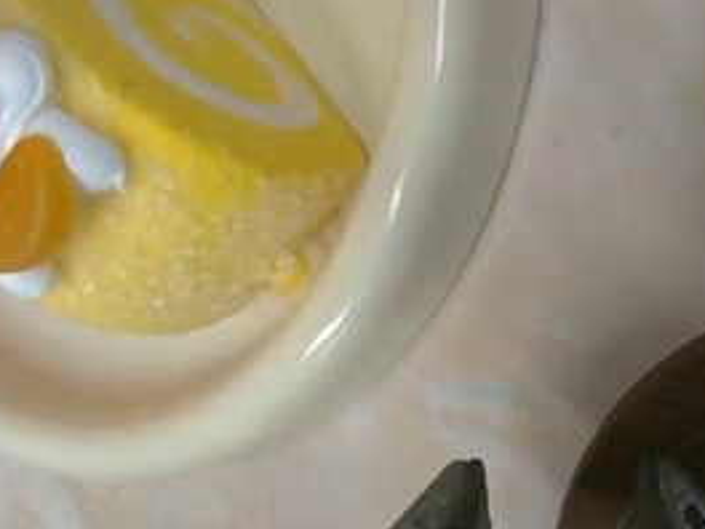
Question: Depth-wise, which is further back, the spot at pixel x=14, y=12 or the spot at pixel x=265, y=516? Reply in plain English.
Answer: That would be the spot at pixel x=265, y=516.

Question: Depth reading at the spot at pixel x=177, y=110? No need to be exact. Reply in plain English.
Answer: Close to 6 in.

Question: Give me the depth of the spot at pixel x=70, y=17. No need to be exact. Reply in plain English.
Answer: I'd estimate 6 in.

Question: Estimate the distance that separates the spot at pixel x=177, y=110 and the spot at pixel x=586, y=426. No need to be exact. Reply in plain English.
Answer: Around 3 in.

Question: I need to know if the spot at pixel x=265, y=137 is closer than 2.8 in to the camera. (Y/N)
Answer: N.

Question: Distance from the spot at pixel x=265, y=137 to the spot at pixel x=70, y=17? No need to be exact. Reply in plain English.
Answer: Roughly 1 in in a straight line.

Question: depth from camera for the spot at pixel x=586, y=426
No need to be exact. Reply in plain English.
Answer: The camera is 6 in from the spot at pixel x=586, y=426.

Question: The spot at pixel x=265, y=516 from the spot at pixel x=14, y=12, distance? No need to be exact. Reply in plain English.
Answer: I'd say 4 in.

